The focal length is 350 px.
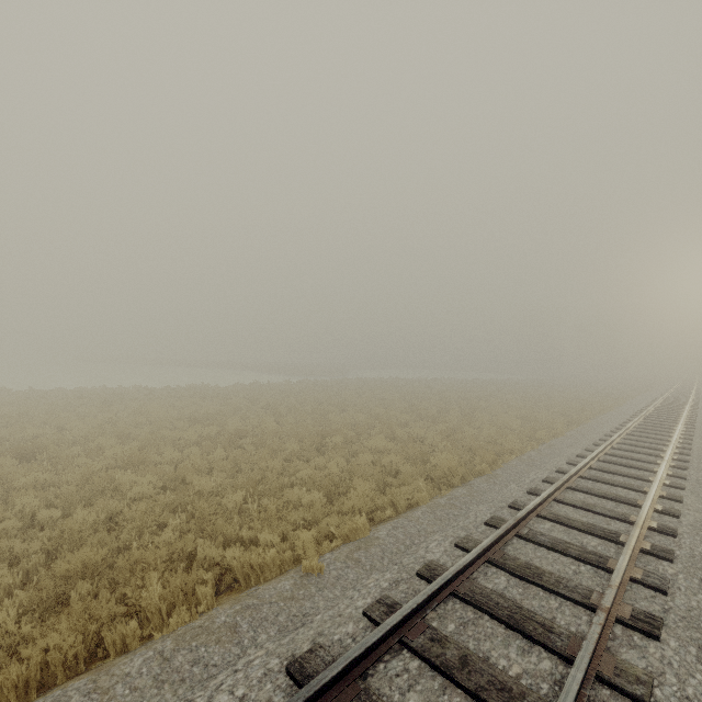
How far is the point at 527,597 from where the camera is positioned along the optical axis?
4.54 m

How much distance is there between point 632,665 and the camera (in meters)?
3.53

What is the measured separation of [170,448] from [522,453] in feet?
39.5

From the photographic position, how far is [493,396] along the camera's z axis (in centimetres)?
2773

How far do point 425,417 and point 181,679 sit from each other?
16.2m

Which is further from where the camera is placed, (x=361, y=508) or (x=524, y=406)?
(x=524, y=406)

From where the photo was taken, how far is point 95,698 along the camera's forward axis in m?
3.21

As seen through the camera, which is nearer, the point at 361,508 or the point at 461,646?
the point at 461,646

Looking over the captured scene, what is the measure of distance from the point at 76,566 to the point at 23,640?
880 millimetres

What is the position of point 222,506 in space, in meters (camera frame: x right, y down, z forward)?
(-2.89, 3.48, 7.87)

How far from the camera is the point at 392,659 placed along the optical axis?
11.7ft

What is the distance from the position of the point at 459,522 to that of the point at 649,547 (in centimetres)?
297

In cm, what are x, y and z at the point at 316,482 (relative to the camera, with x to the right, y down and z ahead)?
(-90, 342, 915)

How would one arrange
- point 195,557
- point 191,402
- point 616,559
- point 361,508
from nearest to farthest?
point 616,559 < point 195,557 < point 361,508 < point 191,402

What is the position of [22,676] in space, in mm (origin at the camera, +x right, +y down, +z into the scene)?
(-3268, 3236, 3492)

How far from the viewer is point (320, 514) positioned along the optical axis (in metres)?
7.23

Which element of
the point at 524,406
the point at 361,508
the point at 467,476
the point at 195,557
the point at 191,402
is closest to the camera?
the point at 195,557

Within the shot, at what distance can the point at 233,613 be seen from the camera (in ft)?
14.1

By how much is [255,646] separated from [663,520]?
776 cm

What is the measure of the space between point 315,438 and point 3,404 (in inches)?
663

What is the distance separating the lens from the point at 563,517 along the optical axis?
6.71m

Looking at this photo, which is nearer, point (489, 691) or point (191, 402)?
point (489, 691)

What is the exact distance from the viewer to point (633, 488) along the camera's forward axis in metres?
8.32
